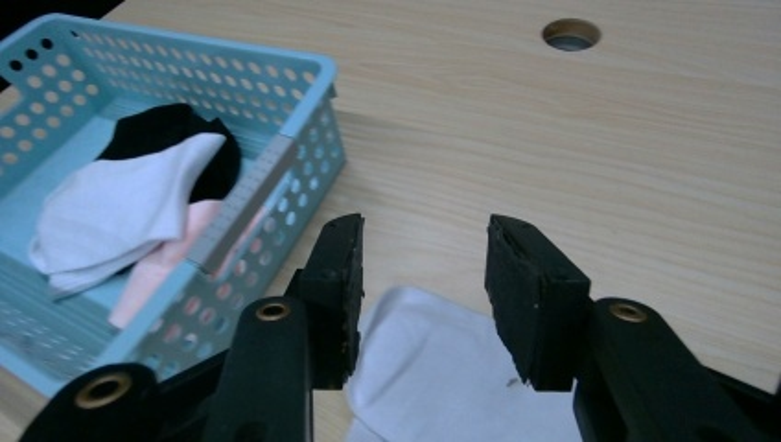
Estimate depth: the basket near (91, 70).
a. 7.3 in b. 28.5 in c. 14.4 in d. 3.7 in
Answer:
c
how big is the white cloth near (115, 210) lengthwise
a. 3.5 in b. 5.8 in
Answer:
b
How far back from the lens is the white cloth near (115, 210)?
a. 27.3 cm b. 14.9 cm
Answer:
a
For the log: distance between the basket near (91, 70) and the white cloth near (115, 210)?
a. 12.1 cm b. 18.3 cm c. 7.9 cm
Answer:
b
